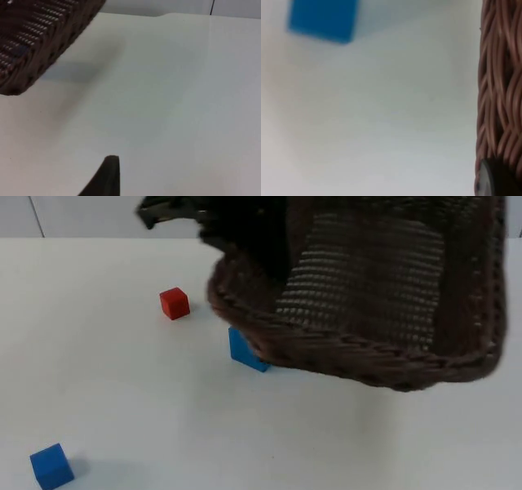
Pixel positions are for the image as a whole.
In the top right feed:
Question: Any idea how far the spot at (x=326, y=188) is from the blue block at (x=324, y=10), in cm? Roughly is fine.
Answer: Close to 17 centimeters.

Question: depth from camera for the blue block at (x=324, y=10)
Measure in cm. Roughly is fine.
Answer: It's roughly 26 centimeters from the lens.

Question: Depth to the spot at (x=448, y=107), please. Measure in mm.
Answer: 322 millimeters or so.

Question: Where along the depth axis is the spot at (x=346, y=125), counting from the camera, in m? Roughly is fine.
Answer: Close to 0.29 meters.

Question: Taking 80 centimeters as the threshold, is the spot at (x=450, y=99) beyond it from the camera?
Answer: No.

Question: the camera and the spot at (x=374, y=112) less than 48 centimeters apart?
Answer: Yes.

